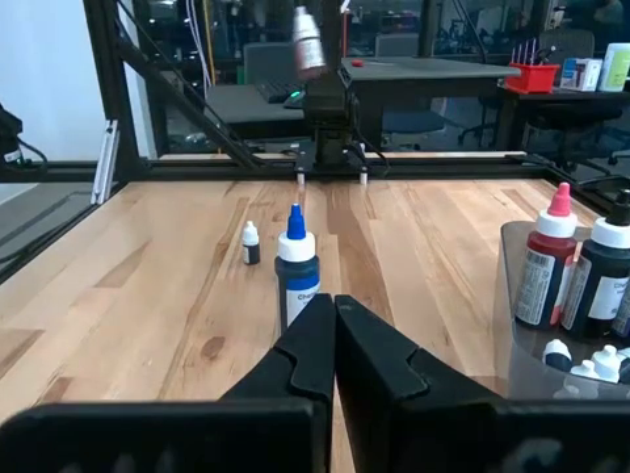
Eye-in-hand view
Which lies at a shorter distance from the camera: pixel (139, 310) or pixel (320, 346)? pixel (320, 346)
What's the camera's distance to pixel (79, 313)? 38.8 centimeters
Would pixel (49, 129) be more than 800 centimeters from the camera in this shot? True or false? false
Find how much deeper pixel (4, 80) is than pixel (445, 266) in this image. 234.1 centimeters
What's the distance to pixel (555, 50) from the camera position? 250.7 centimeters
